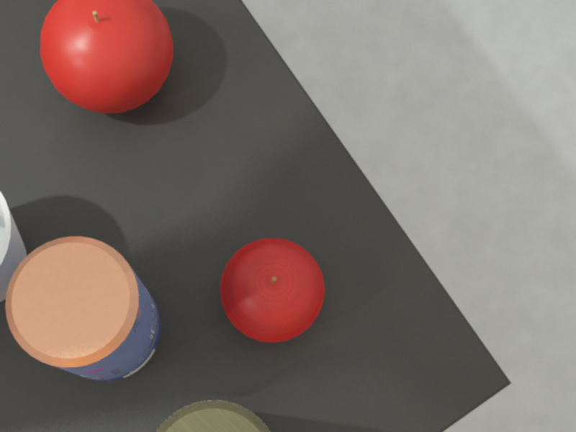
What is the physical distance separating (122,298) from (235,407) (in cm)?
7.7

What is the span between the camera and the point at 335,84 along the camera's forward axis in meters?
1.343

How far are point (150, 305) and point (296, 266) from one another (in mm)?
87

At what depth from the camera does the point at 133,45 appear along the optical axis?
0.524 m

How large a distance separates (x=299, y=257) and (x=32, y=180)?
0.190 m

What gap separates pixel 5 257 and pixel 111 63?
0.432 ft

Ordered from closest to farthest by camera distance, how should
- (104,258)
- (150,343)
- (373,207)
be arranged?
(104,258), (150,343), (373,207)

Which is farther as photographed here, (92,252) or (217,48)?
(217,48)

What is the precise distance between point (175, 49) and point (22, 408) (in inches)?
10.06

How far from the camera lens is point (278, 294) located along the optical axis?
1.652ft

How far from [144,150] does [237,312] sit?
0.138 m

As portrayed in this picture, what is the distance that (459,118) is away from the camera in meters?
1.339

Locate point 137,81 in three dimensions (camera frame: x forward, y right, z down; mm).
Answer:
(534, -92, -82)

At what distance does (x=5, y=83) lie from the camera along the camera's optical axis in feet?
1.930

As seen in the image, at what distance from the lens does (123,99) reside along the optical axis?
540mm

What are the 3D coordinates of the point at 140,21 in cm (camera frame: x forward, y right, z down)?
(52.8, -8.9, -11.7)

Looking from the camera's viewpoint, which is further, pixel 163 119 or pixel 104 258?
pixel 163 119

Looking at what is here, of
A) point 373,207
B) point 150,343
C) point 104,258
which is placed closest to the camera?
point 104,258

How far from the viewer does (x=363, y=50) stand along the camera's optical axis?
1.359m

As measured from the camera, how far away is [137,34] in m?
0.525

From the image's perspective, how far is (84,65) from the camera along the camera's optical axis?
520mm

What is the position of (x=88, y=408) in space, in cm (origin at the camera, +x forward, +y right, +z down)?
(53.9, -12.3, 11.9)
